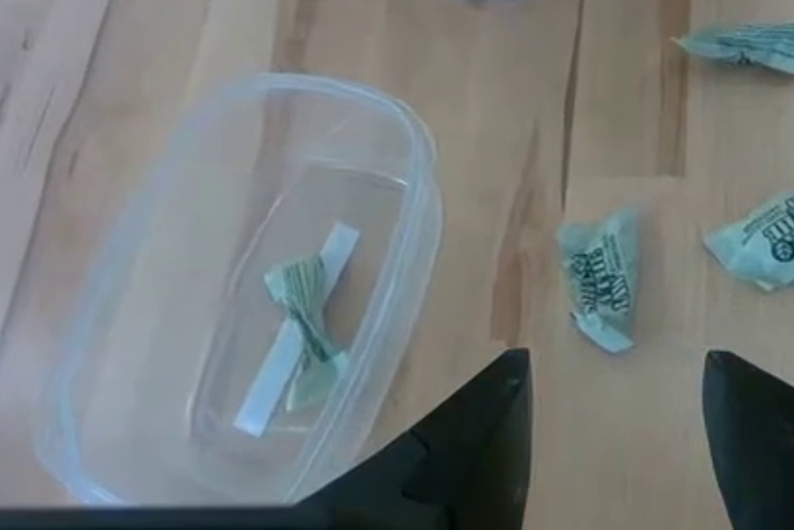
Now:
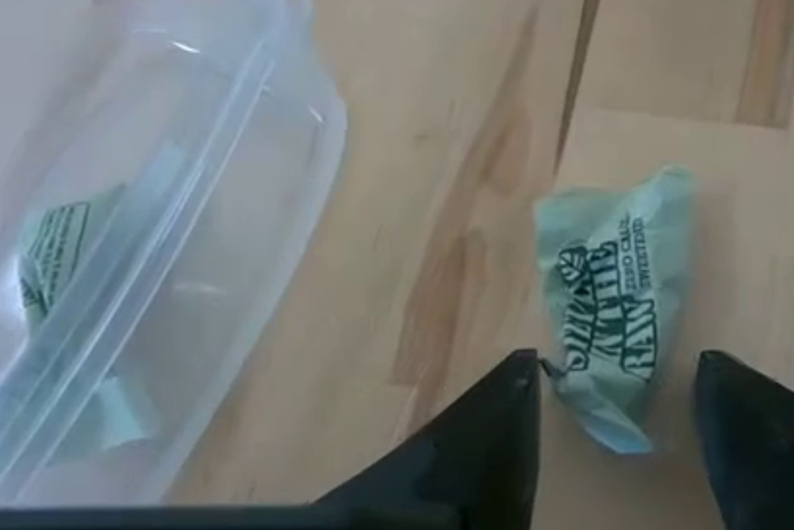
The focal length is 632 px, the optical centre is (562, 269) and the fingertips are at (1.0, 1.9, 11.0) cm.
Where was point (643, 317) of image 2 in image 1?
[620, 284]
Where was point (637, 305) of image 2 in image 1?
[616, 279]
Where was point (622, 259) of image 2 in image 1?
[605, 256]
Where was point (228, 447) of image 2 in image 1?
[405, 383]
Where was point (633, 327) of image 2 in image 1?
[616, 289]
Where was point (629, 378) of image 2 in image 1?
[617, 313]
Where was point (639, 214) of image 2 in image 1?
[611, 232]
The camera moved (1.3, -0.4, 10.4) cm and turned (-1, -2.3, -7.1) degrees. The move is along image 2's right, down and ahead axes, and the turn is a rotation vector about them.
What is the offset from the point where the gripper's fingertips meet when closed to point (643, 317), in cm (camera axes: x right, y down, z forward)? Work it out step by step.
Same point in image 1: (620, 284)
Lens distortion: small
Without the rotation = (620, 284) rotated by (1, 2.3, 7.1) degrees = (644, 282)
Disparity in y = 282 - 317 = -35 px
Pixels from centre = 282 - 269 = 13 px
Depth = (focal length × move down - pixels from centre × move ahead) / disparity = (632 × (-0.4) - 13 × 10.4) / (-35) = (-252.8 - 135.2) / (-35) = -388 / (-35) = 11.1 cm
Right of the camera = (x - centre x) × depth / focal length = (643 - 562) × 11.1 / 632 = 1.4 cm
Down from the camera = (y - centre y) × depth / focal length = (317 - 269) × 11.1 / 632 = 0.8 cm
Offset = (right, down, depth) - fingertips = (1.4, 0.8, 11.1) - (1.0, 1.9, 11.0) = (0.4, -1.1, 0.1) cm
Between the fingers? maybe
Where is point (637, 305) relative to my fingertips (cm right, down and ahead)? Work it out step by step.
Same point in image 1: (616, 279)
Lens distortion: small
Without the rotation = (616, 279) rotated by (1, 2.3, 7.1) degrees = (641, 276)
Disparity in y = 276 - 305 = -29 px
Pixels from centre = 276 - 269 = 7 px
Depth = (focal length × move down - pixels from centre × move ahead) / disparity = (632 × (-0.4) - 7 × 10.4) / (-29) = (-252.8 - 72.8) / (-29) = -325.6 / (-29) = 11.2 cm
Right of the camera = (x - centre x) × depth / focal length = (637 - 562) × 11.2 / 632 = 1.3 cm
Down from the camera = (y - centre y) × depth / focal length = (305 - 269) × 11.2 / 632 = 0.6 cm
Offset = (right, down, depth) - fingertips = (1.3, 0.6, 11.2) - (1.0, 1.9, 11.0) = (0.3, -1.3, 0.2) cm
Between the fingers? maybe
